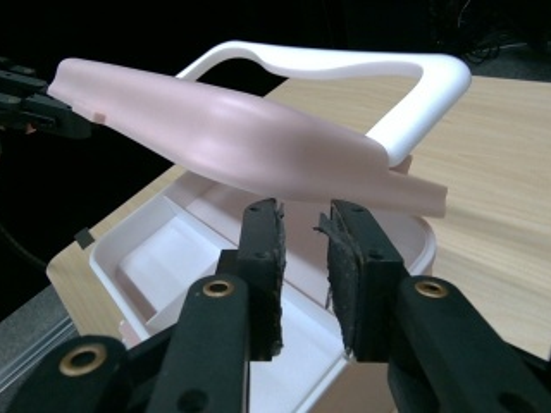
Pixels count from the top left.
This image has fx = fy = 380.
distance from camera to the spot at pixel (450,193):
39.5 centimetres
the spot at pixel (546,31) z distance from camera:
134.7 centimetres
camera depth of the spot at pixel (16,80):
26.7 centimetres
the spot at pixel (536,98) depth value:
46.1 centimetres
depth at the spot at pixel (228,229):
30.0 centimetres
